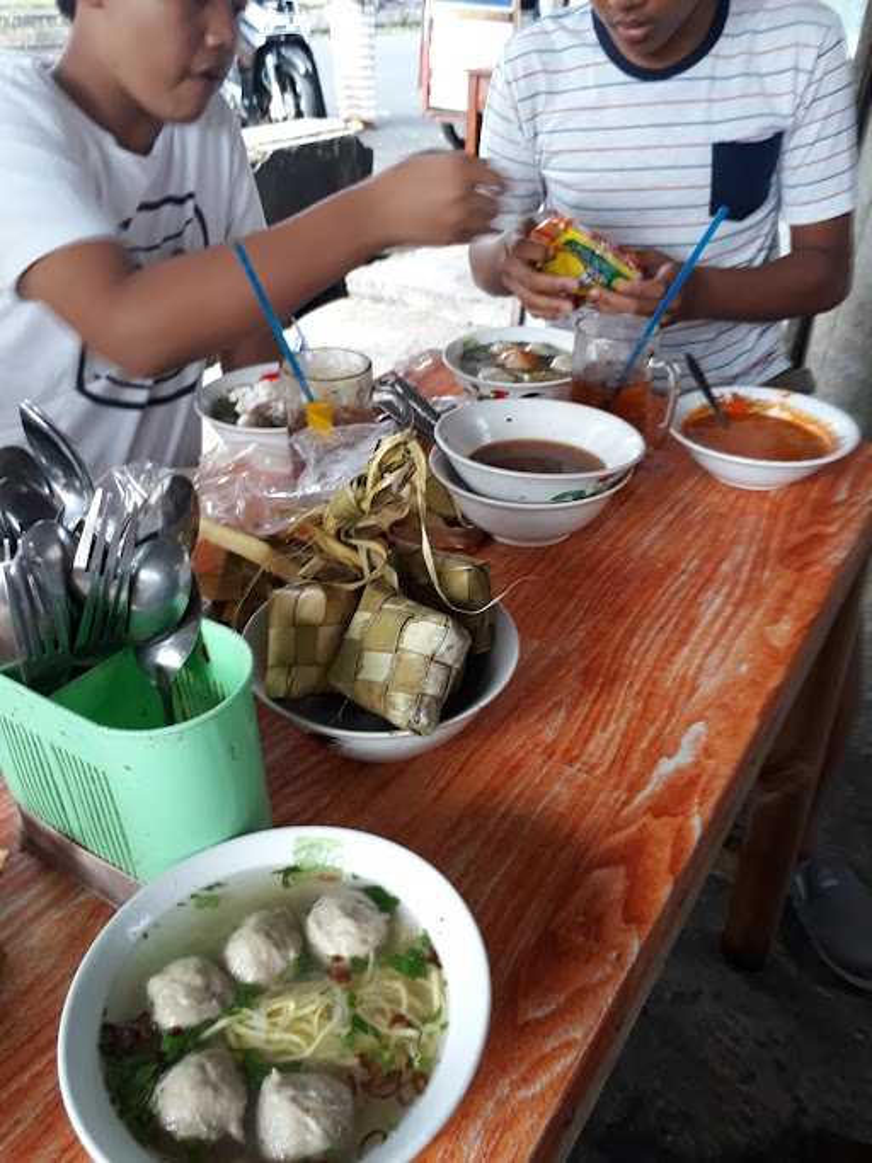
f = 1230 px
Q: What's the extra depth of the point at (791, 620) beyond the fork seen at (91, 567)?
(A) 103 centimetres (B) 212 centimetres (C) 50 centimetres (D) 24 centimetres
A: D
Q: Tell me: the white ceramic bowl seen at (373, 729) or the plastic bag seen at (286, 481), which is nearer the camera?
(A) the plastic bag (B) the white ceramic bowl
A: B
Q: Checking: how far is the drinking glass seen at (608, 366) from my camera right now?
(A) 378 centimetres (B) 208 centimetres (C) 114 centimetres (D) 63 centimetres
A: C
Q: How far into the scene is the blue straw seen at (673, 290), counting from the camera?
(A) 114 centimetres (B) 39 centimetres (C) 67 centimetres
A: A
